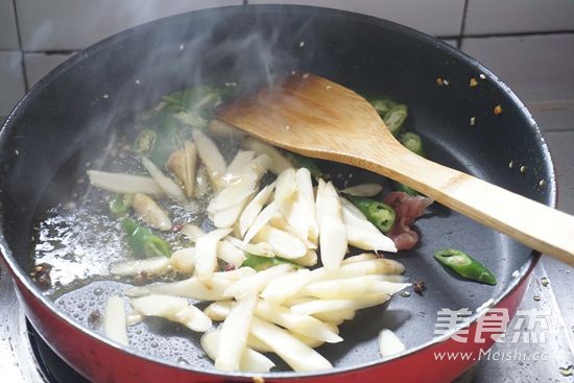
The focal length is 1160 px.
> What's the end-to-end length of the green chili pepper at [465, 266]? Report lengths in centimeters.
close to 3.5 centimeters
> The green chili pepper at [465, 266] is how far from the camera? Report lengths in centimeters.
The green chili pepper at [465, 266] sits about 60.9 centimeters away.
